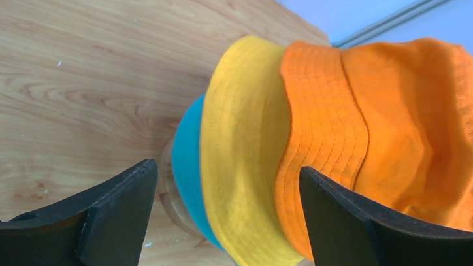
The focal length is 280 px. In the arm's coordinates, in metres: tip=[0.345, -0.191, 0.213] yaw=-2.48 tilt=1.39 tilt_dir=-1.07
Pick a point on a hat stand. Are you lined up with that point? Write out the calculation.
Hat stand: pixel (167, 189)
Going straight down, the gripper lands at: (99, 216)
Error right in the image: about 0.069 m
Error up in the image: about 0.039 m
Image right, in the arm's axes = (cos(yaw), sin(yaw)) = (cos(-2.48), sin(-2.48)) = (-0.789, -0.614)
Image up, in the arm's axes = (-sin(yaw), cos(yaw)) = (0.614, -0.789)
Move = error right * image right + error up * image up = 0.069 * (-0.789, -0.614) + 0.039 * (0.614, -0.789) = (-0.030, -0.073) m
New position = tip + move = (0.345, -0.191) + (-0.030, -0.073) = (0.315, -0.264) m
Distance to move = sqrt((-0.030)^2 + (-0.073)^2) = 0.079 m
Lined up (within 0.02 m)? 0.079 >= 0.02, so no
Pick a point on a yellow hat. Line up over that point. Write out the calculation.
Yellow hat: pixel (245, 108)
Going straight down, the gripper lands at: (99, 216)
Error right in the image: about 0.038 m
Error up in the image: about 0.065 m
Image right, in the arm's axes = (cos(yaw), sin(yaw)) = (cos(-2.48), sin(-2.48)) = (-0.789, -0.614)
Image up, in the arm's axes = (-sin(yaw), cos(yaw)) = (0.614, -0.789)
Move = error right * image right + error up * image up = 0.038 * (-0.789, -0.614) + 0.065 * (0.614, -0.789) = (0.010, -0.075) m
New position = tip + move = (0.345, -0.191) + (0.010, -0.075) = (0.355, -0.266) m
Distance to move = sqrt(0.010^2 + (-0.075)^2) = 0.076 m
Already lined up (within 0.02 m)? 0.076 >= 0.02, so no
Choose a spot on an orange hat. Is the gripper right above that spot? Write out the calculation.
Orange hat: pixel (396, 104)
Going straight down, the gripper lands at: (99, 216)
Error right in the image: about 0.089 m
Error up in the image: about 0.050 m
Image right, in the arm's axes = (cos(yaw), sin(yaw)) = (cos(-2.48), sin(-2.48)) = (-0.789, -0.614)
Image up, in the arm's axes = (-sin(yaw), cos(yaw)) = (0.614, -0.789)
Move = error right * image right + error up * image up = 0.089 * (-0.789, -0.614) + 0.050 * (0.614, -0.789) = (-0.040, -0.094) m
New position = tip + move = (0.345, -0.191) + (-0.040, -0.094) = (0.305, -0.285) m
Distance to move = sqrt((-0.040)^2 + (-0.094)^2) = 0.102 m
Lined up (within 0.02 m)? 0.102 >= 0.02, so no
